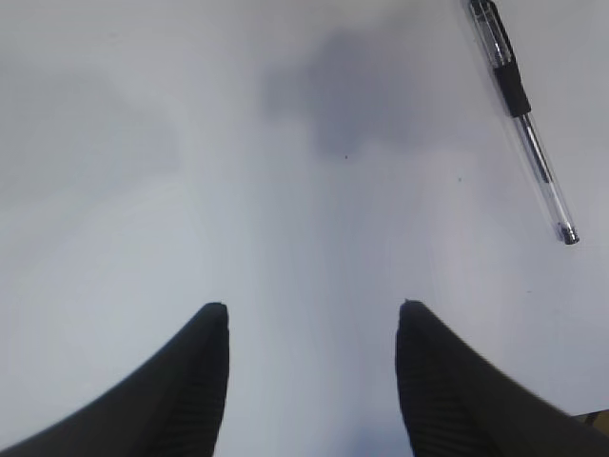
> Find the depth of the spot at pixel <36, 442>.
~0.064 metres
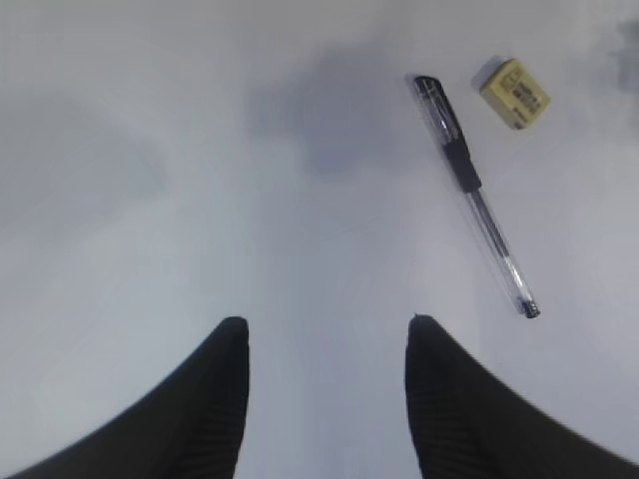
> Find the depth of the eraser seen at <514, 92>.
~0.264 metres
